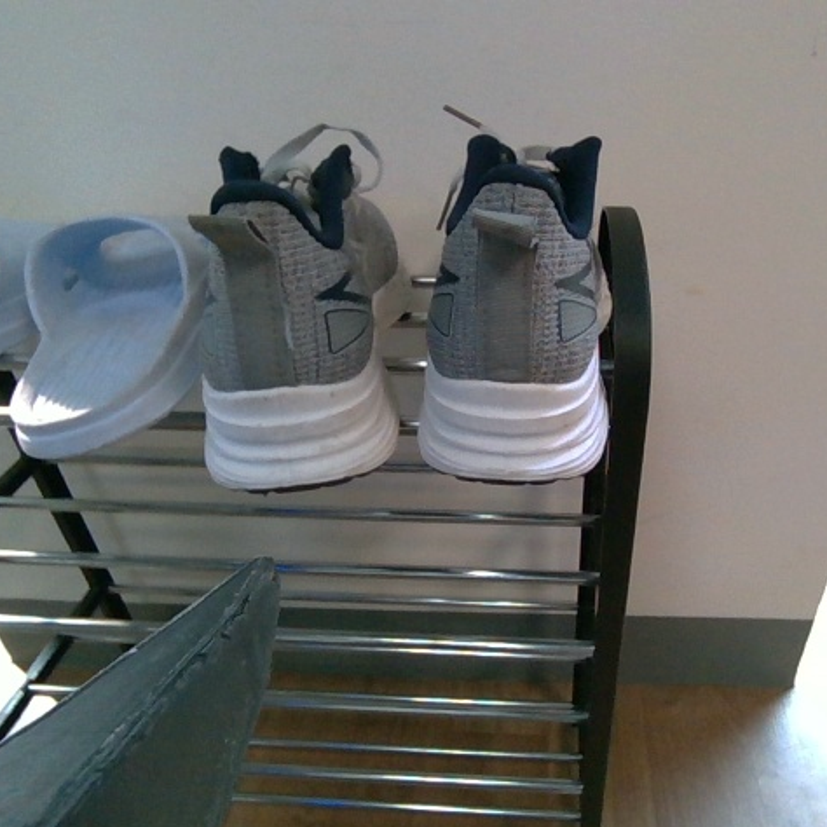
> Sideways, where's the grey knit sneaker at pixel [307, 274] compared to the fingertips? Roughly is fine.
86 mm to the left
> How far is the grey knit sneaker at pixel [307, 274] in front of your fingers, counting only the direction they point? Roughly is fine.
182 mm
